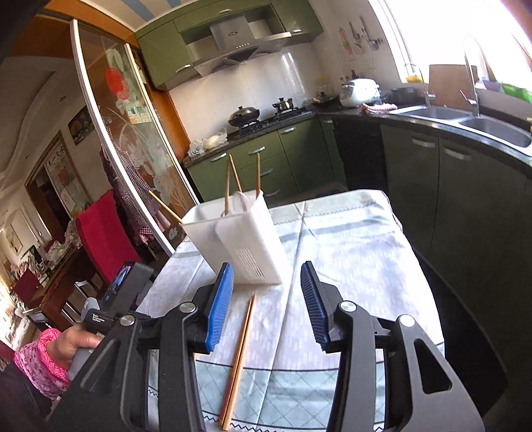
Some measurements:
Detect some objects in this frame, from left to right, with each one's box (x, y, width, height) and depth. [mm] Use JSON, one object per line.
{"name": "red chair", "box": [76, 190, 66, 95], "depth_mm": 876}
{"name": "black cooking pot", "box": [228, 106, 32, 22], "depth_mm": 1726}
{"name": "gas stove", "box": [235, 108, 73, 30], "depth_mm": 1845}
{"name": "black cooking pot", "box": [272, 98, 22, 16], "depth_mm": 1790}
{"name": "white rice cooker", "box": [339, 78, 41, 30], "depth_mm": 1164}
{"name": "black cooking pot", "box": [386, 87, 33, 19], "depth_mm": 927}

